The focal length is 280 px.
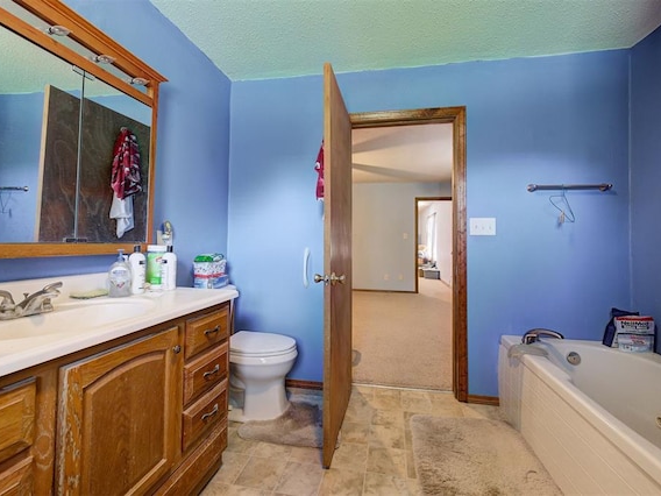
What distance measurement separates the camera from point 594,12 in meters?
1.44

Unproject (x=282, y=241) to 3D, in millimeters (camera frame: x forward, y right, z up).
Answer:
(2142, -364, 49)

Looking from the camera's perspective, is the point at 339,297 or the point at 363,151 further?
the point at 363,151

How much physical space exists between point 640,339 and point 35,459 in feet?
8.50

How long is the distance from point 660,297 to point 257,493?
233 centimetres

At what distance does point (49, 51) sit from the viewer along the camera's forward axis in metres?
1.08

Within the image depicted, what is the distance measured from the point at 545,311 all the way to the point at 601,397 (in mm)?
519

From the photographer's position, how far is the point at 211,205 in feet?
6.58

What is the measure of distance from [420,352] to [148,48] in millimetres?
3043

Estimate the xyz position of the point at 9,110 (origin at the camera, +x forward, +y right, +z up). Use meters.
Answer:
(0.98, -1.09, 0.47)

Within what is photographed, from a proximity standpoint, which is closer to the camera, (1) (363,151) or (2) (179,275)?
(2) (179,275)

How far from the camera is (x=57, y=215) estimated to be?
3.66ft

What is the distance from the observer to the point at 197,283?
1777 millimetres

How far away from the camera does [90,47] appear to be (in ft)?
3.92

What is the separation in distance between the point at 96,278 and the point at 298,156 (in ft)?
4.69

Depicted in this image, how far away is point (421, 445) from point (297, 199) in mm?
1723

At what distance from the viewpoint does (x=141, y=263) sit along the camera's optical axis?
132 cm

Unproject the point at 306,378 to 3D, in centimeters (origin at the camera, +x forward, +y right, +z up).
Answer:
(208, -17, -98)

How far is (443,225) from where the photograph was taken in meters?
7.31

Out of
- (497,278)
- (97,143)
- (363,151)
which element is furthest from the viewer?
(363,151)

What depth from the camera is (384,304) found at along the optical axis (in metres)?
4.77

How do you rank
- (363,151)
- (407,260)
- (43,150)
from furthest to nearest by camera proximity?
(407,260), (363,151), (43,150)

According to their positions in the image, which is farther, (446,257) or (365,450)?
(446,257)
